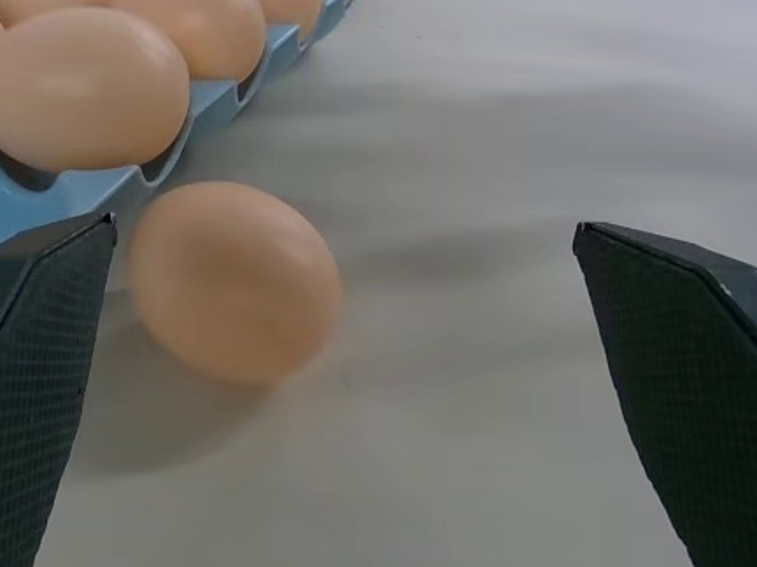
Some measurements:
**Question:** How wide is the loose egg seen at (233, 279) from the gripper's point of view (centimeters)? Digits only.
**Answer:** 4.8

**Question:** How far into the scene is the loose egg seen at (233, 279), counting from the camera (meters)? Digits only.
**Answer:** 0.140

